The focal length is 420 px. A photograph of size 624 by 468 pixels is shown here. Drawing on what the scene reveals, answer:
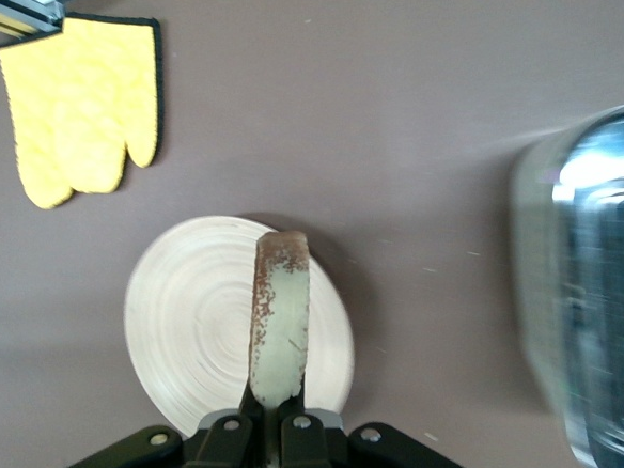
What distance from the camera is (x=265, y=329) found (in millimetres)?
131

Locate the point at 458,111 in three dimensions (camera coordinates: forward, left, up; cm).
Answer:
(42.4, -15.0, 12.5)

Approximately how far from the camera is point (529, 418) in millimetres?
434

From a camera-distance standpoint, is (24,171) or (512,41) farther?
(24,171)

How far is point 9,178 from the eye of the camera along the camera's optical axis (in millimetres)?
628

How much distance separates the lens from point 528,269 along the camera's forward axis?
0.401m

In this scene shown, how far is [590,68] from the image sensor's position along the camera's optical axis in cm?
38.6

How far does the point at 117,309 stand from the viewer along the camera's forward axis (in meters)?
0.592

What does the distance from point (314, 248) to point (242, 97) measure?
0.201 m

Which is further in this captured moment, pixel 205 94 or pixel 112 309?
pixel 112 309

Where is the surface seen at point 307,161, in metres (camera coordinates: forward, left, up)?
(0.480, 0.006, 0.083)

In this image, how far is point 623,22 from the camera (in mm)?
375

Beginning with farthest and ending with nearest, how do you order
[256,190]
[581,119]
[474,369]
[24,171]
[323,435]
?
[24,171], [256,190], [474,369], [581,119], [323,435]

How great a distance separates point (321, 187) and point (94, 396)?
0.485 m

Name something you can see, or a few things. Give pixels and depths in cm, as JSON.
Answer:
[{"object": "plate", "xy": [190, 325], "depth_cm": 53.5}]

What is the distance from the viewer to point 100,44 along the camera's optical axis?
526mm

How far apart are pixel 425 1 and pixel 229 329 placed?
43.2 cm

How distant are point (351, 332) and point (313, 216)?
139 millimetres
